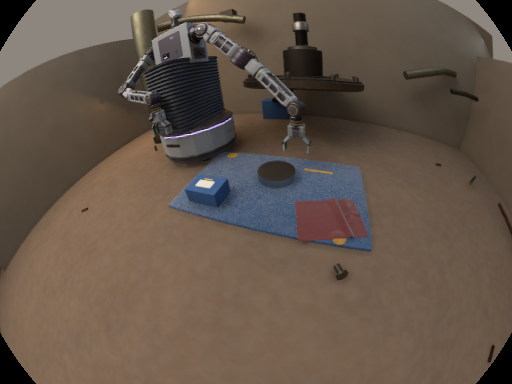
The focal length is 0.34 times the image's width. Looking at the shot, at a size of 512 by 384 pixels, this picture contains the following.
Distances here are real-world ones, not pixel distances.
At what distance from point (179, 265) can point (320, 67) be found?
151.6 centimetres

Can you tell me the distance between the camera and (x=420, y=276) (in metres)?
0.396

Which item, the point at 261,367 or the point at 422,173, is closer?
the point at 261,367

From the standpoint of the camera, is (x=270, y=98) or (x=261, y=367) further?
(x=270, y=98)

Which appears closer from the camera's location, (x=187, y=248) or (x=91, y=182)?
(x=187, y=248)

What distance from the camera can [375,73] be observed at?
126.7 cm

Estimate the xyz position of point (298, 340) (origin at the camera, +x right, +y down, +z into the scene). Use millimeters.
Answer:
(118, 411, 355)

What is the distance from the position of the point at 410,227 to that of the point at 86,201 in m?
2.190

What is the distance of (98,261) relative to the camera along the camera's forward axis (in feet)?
1.887

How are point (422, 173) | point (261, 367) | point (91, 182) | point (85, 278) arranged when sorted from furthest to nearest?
point (91, 182)
point (422, 173)
point (85, 278)
point (261, 367)

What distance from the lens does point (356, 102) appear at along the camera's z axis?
1.570 metres

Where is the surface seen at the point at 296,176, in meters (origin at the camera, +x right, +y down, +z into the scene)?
(0.217, -0.083, 0.925)

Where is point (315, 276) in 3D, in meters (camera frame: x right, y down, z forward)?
(0.195, 0.277, 0.509)

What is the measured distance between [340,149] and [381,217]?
67.4 cm

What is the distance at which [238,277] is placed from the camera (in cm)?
53.8

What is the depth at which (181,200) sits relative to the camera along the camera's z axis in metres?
0.862

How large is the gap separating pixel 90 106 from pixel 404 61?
3689 mm

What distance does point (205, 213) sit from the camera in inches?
30.39

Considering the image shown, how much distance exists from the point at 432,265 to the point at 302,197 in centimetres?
68.6

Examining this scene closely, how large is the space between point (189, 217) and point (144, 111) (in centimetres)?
243.8

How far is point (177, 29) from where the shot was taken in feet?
2.216

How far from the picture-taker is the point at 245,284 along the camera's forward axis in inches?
20.31

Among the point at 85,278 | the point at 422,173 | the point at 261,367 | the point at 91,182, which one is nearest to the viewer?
the point at 261,367
